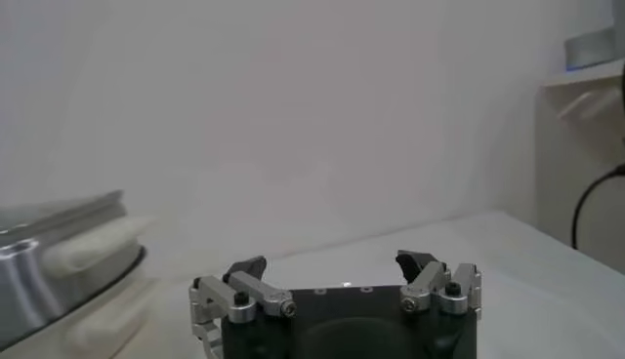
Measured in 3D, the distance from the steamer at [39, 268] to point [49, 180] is 51.0 cm.
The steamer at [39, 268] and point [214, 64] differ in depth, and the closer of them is the steamer at [39, 268].
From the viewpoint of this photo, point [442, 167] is 60.5 cm away.
